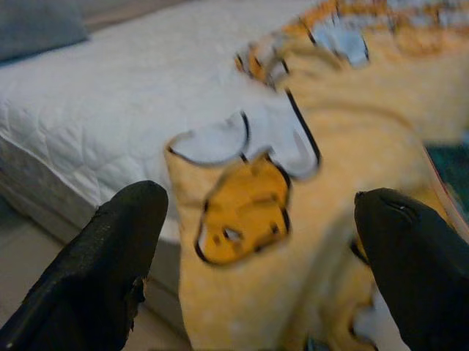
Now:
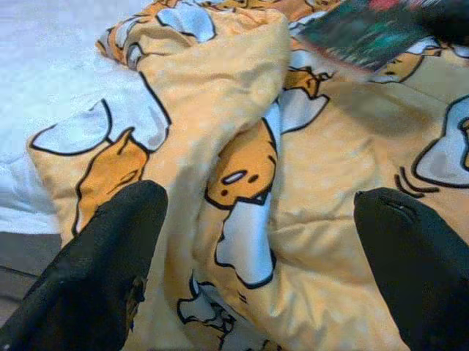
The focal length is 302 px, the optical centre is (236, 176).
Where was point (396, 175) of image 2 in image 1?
out of view
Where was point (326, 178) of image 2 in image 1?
out of view
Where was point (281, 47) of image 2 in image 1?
[464, 80]
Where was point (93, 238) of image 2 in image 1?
on the gripper
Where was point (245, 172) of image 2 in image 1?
hidden
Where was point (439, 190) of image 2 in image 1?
out of view
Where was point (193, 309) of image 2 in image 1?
out of view
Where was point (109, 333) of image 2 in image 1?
on the gripper
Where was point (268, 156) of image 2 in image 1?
hidden
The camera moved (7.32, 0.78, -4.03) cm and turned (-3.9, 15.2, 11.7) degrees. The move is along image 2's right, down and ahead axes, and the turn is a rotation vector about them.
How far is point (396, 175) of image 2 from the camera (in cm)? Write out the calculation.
Same point in image 1: out of view, so can't triangulate
Estimated depth ≈ 33.5 cm
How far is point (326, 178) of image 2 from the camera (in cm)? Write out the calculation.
Same point in image 1: out of view, so can't triangulate
Estimated depth ≈ 33.3 cm
